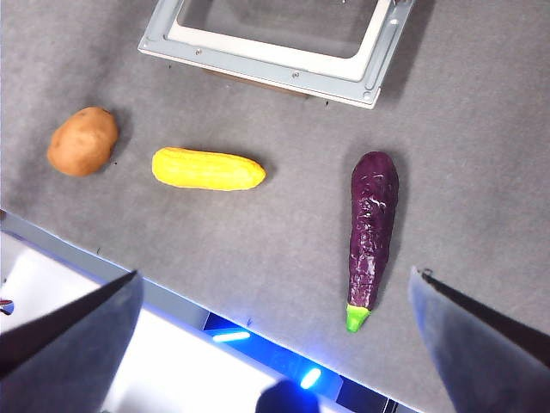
> Edge to edge, how wide is the eggplant at [375, 181] in centimeters? Roughly is fine. Number only.
4
> Can u tell how long the eggplant at [375, 181] is
Report lengths in centimeters. Roughly is fine. Number only.
15
> How far from the camera would you say the eggplant at [375, 181] is in centimeters? Roughly is fine. Number only.
35
